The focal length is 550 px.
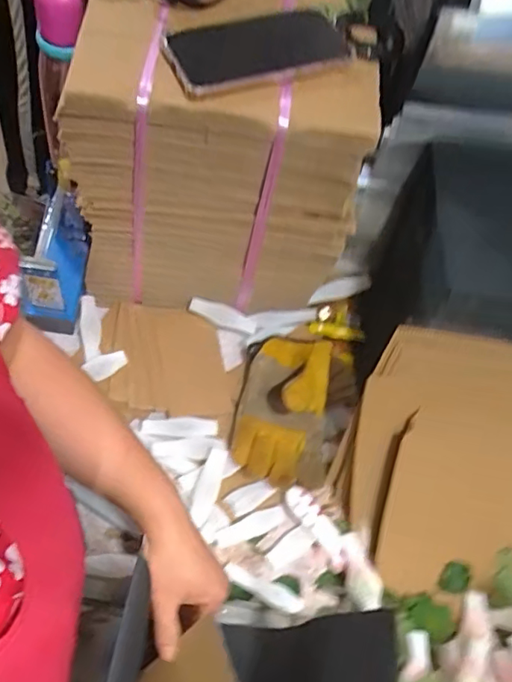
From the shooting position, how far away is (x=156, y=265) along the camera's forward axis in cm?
67.4

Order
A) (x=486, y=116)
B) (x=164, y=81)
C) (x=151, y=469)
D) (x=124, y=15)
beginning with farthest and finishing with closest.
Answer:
(x=486, y=116) > (x=124, y=15) > (x=164, y=81) > (x=151, y=469)

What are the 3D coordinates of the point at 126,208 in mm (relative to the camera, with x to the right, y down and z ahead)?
(-141, -138, 595)

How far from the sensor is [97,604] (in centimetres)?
51.3

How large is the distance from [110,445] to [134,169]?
28.2cm

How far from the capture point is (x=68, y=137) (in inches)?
21.39

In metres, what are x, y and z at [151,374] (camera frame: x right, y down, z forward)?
(-0.130, 0.044, 0.663)

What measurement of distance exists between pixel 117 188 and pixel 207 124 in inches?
4.54

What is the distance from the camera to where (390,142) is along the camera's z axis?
71.3 centimetres

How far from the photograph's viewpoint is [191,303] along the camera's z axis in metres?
0.720

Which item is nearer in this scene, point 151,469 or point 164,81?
point 151,469

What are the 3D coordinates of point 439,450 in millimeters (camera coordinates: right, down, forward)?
(195, 122, 610)

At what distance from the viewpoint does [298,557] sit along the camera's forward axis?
0.594 m

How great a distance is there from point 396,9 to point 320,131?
21.5 cm

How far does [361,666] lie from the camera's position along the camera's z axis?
0.451 m

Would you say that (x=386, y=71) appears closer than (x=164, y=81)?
No

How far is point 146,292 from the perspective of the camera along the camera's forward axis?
715 mm

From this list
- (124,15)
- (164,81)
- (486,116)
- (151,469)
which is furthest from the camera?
(486,116)

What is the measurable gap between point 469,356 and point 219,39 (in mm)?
440

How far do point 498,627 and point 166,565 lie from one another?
377 mm

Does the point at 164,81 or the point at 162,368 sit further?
the point at 162,368

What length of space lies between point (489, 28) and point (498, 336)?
27.7 centimetres

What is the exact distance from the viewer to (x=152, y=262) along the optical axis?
2.198ft
